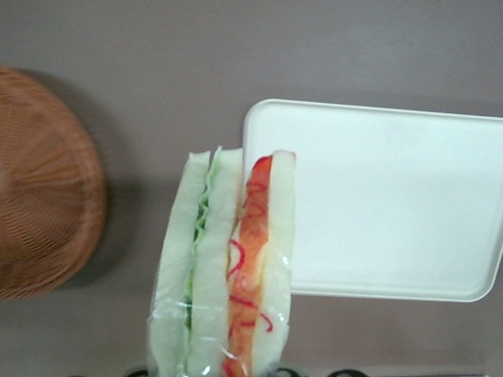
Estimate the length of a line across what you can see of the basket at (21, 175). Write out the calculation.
Real size ~ 26.7 cm
Edges: (32, 79), (32, 295)
Size in pixels = 295 - 79 = 216 px
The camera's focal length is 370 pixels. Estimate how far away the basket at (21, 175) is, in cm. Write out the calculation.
Distance from the camera = focal length * real size / size in pixels = 370 * 26.7 / 216 = 45.7 cm
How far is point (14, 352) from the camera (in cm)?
57.0
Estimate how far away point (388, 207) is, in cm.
51.5
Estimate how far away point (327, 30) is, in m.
0.45
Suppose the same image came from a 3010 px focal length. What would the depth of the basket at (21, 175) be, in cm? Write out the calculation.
Distance from the camera = focal length * real size / size in pixels = 3010 * 26.7 / 216 = 372.1 cm
